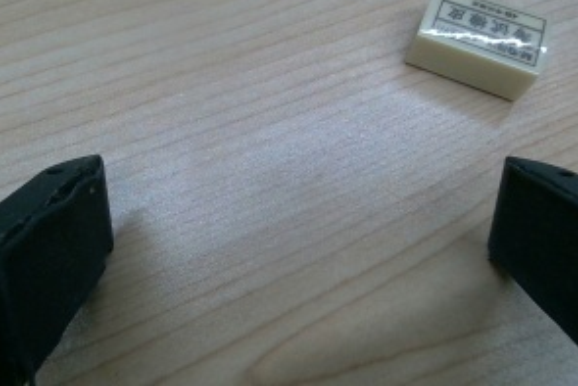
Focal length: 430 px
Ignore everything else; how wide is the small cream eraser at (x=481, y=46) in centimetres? 2.3 centimeters
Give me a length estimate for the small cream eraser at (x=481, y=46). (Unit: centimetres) 3.2 centimeters
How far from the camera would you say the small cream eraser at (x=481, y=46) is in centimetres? 11.1 centimeters
